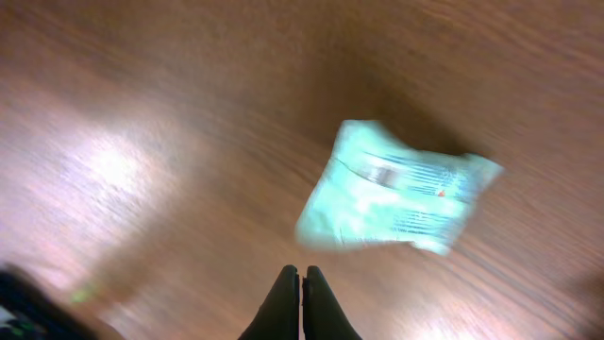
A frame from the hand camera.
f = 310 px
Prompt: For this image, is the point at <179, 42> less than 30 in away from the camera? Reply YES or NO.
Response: YES

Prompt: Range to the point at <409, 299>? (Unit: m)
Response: About 0.258 m.

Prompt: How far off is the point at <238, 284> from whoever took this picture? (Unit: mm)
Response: I'd estimate 306 mm.

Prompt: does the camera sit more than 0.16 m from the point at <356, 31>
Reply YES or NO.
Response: YES

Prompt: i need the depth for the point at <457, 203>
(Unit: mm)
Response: 229 mm from the camera.

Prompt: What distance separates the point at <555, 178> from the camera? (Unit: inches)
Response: 8.4 in or so.

